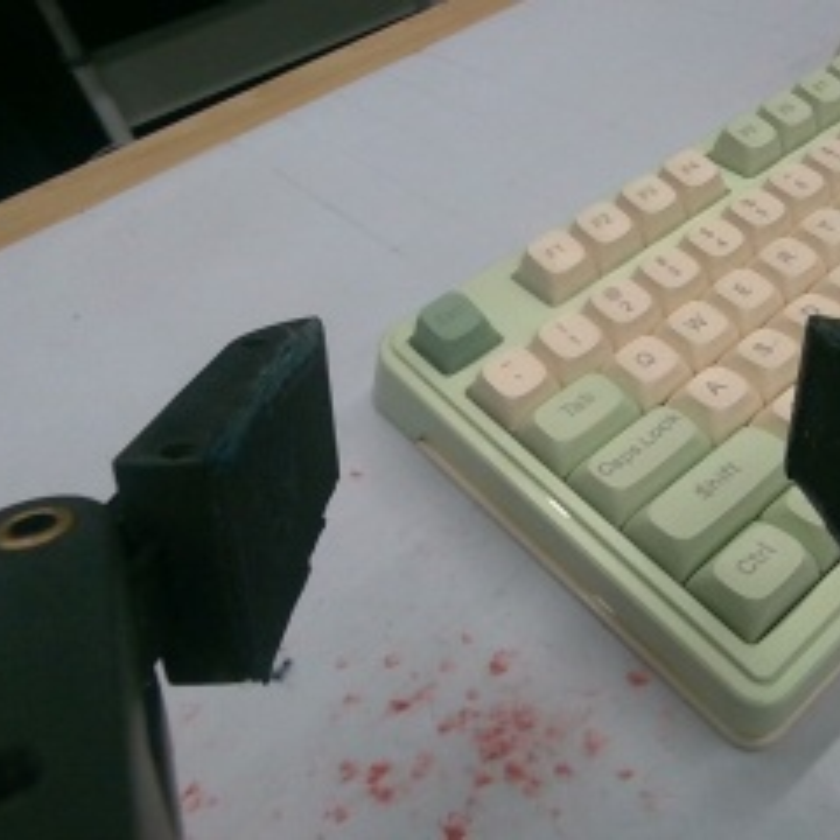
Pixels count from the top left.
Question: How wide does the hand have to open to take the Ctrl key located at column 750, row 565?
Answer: For the Ctrl key located at column 750, row 565, the width is 2.3 centimeters.

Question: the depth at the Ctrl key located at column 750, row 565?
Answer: The Ctrl key located at column 750, row 565 appears at a camera distance of 15.4 centimeters.

